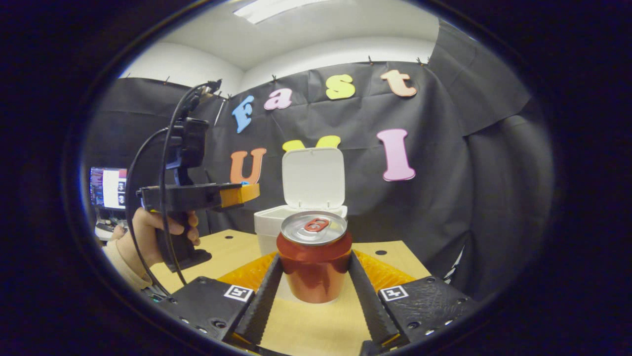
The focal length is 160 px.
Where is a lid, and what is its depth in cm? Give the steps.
Location: (312, 169)
Edge pixels: (282, 178), (344, 178)
Apparent size = 344 - 282 = 62 px
Actual size: about 19.5 cm
Depth = focal length * actual size / apparent size = 160 * 19.5 / 62 = 50.3 cm
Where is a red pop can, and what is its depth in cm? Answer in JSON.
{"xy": [314, 236], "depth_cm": 10.6}
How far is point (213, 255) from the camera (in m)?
0.55
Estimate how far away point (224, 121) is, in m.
1.14
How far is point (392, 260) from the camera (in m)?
0.55
